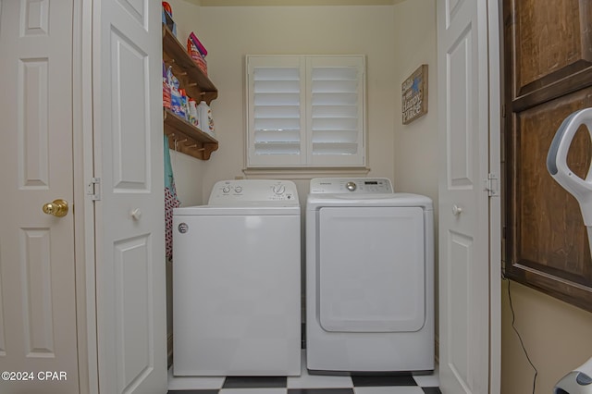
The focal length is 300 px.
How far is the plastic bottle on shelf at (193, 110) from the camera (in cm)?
194.9
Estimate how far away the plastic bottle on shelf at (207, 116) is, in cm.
215.4
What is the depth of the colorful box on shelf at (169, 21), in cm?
162.2
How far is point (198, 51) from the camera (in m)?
1.948
